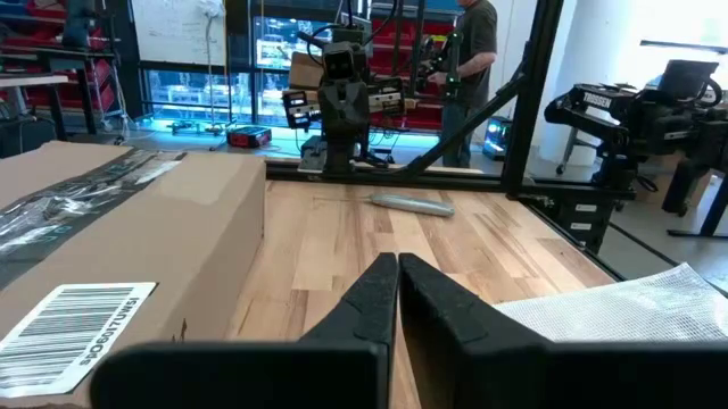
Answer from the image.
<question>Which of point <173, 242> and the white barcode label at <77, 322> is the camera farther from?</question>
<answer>point <173, 242></answer>
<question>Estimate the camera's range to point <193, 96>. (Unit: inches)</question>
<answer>around 167.4 inches</answer>
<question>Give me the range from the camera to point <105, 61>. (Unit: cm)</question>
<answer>around 395.7 centimetres</answer>
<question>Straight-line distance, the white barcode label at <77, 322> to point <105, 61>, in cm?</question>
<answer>around 493.1 centimetres</answer>
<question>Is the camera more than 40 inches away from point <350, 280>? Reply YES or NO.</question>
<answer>NO</answer>
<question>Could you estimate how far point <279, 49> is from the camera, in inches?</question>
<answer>around 160.4 inches</answer>
